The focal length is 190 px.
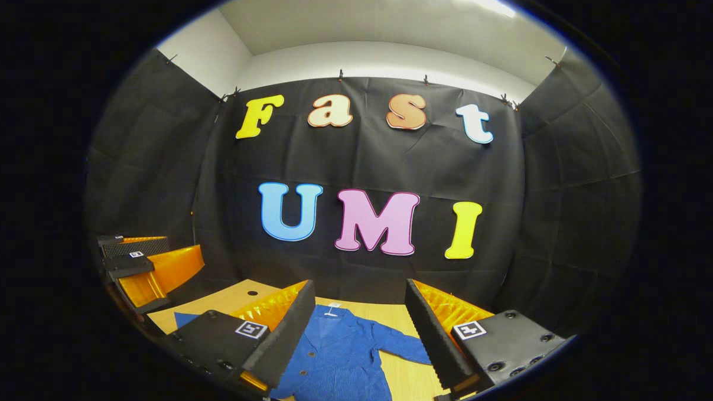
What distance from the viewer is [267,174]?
0.89m

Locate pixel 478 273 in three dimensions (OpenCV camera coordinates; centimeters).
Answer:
(61.5, 41.7, 73.5)

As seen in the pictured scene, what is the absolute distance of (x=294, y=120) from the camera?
0.89 m

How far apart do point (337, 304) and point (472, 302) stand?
723mm

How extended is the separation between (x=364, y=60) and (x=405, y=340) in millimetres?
1688

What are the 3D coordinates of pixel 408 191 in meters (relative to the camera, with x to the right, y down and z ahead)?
(0.223, -0.043, 0.783)

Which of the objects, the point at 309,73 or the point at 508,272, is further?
the point at 309,73

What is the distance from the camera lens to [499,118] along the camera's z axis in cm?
71.6

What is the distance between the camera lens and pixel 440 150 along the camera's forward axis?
30.08 inches

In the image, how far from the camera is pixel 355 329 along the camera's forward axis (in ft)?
1.76

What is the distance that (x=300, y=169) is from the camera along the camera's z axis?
86.4cm

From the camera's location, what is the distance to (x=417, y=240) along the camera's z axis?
77.7cm

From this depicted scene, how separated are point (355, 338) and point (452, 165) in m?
0.88

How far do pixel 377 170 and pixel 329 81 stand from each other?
0.70 metres

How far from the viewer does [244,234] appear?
87.8 centimetres

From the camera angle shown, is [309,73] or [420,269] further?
[309,73]

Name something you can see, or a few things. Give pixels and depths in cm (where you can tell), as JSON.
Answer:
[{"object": "light wooden table", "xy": [243, 294], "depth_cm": 68.8}, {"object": "jacket", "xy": [344, 357]}, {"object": "black cloth wall", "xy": [367, 162], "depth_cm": 81.4}]
